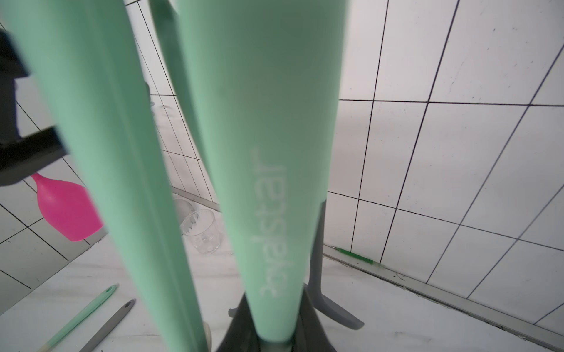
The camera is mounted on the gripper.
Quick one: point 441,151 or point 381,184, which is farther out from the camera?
point 381,184

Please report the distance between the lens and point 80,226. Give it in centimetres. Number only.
37.9

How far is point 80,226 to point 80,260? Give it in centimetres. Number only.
20.6

